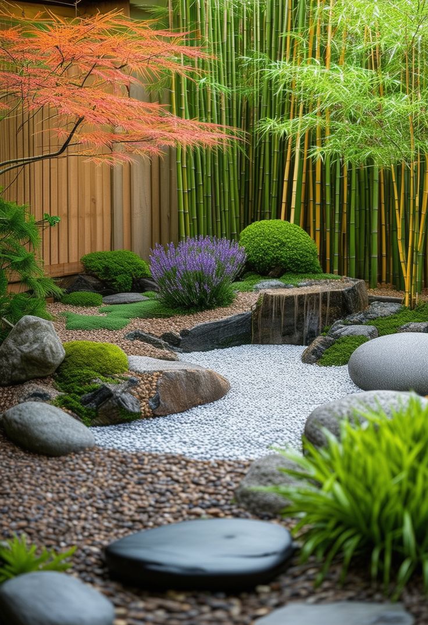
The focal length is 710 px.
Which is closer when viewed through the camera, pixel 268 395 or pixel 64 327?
pixel 268 395

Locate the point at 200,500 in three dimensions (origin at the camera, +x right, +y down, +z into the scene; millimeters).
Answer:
(-44, 631, 2367)

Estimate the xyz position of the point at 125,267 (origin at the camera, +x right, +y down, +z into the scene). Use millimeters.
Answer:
(-831, -422, 6664)

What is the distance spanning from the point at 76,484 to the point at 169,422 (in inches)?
37.5

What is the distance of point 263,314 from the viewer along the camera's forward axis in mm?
5316

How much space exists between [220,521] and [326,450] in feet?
1.44

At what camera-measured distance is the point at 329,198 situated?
673 centimetres

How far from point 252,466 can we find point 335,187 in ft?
15.9

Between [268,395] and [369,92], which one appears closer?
[268,395]

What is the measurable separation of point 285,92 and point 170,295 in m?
2.80

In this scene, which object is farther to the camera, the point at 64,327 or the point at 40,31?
the point at 64,327

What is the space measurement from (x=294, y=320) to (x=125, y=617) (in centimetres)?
378

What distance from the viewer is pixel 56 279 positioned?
6664mm

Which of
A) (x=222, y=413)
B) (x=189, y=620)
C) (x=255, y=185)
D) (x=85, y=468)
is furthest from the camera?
(x=255, y=185)

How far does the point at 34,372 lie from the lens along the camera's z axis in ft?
12.0

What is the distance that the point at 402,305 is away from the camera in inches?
218

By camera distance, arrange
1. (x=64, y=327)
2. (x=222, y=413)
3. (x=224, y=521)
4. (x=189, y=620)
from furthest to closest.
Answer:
(x=64, y=327) > (x=222, y=413) > (x=224, y=521) > (x=189, y=620)

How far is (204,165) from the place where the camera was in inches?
277

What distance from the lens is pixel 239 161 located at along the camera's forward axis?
7.52 m

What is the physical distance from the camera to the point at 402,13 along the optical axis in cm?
490

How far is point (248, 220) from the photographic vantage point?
7562 mm

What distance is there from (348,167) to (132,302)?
2.51m

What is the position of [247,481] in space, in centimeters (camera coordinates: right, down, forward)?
(11, 56, 234)
